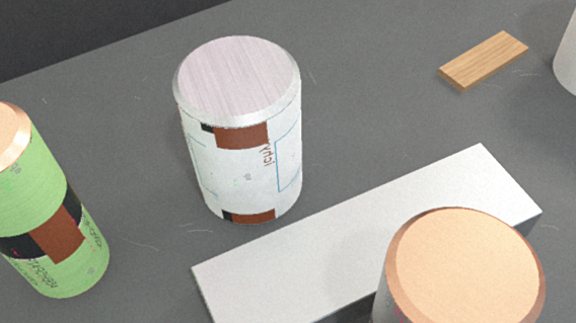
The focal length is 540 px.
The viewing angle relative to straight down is 38 degrees.
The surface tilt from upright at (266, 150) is 0 degrees.
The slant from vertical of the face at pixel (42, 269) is 0 degrees.
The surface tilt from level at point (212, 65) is 0 degrees.
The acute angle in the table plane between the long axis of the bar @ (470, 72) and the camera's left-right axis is 36 degrees.
